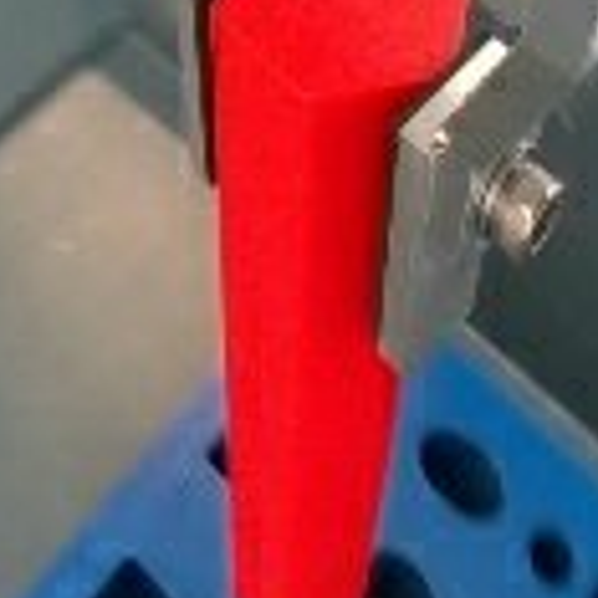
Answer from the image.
Point (x=43, y=549) — depth? Tell me briefly.
Estimated at 399 mm.

I need the actual distance from point (x=115, y=84) to point (x=488, y=191), not the on-screen one. Tell me briefly.
It comes to 477 mm.

How far does point (x=375, y=442) lie from the point of view of this shot? Tell me briefly.
Around 172 mm.

Out of point (x=426, y=503) and point (x=115, y=84), which is closer in? Tell me briefly.
Looks like point (x=426, y=503).

Can you tell how far point (x=84, y=7) is from the camera? Tell me briefly.
I'd estimate 560 mm.

